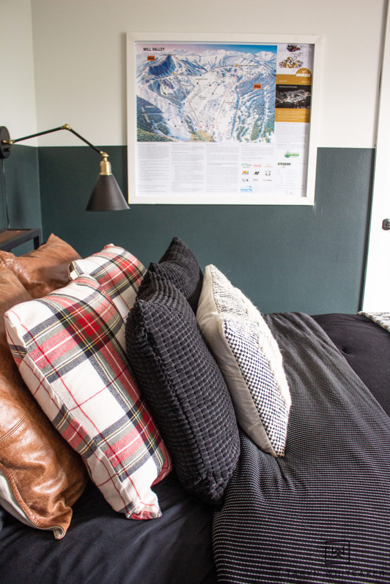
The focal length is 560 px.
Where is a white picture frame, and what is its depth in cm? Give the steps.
Position in the image: (184, 189)
Endpoints: (128, 160), (319, 95)
Span in pixels = √((319 − 128)² + (160 − 95)²) = 202 px
True span ≈ 90.1 cm
Distance from the camera = focal length × true span / span in pixels = 560 × 90.1 / 202 = 249.8 cm
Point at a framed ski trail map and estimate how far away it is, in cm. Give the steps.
Position in the image: (222, 118)
Endpoints: (128, 120), (316, 117)
Span in pixels = √((316 − 128)² + (120 − 117)²) = 188 px
True span ≈ 83.1 cm
Distance from the camera = focal length × true span / span in pixels = 560 × 83.1 / 188 = 247.5 cm
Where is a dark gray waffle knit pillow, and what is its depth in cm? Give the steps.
Position in the image: (181, 388)
Endpoints: (146, 275), (220, 500)
Span in pixels = √((220 − 146)² + (500 − 275)²) = 237 px
True span ≈ 50.1 cm
Distance from the camera = focal length × true span / span in pixels = 560 × 50.1 / 237 = 118.4 cm
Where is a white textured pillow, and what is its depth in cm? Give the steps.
Position in the image: (245, 361)
Endpoints: (210, 265), (282, 454)
Span in pixels = √((282 − 210)² + (454 − 265)²) = 202 px
True span ≈ 48.5 cm
Distance from the camera = focal length × true span / span in pixels = 560 × 48.5 / 202 = 134.5 cm
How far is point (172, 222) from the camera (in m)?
2.590
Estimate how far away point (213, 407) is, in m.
1.208
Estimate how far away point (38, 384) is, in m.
1.137
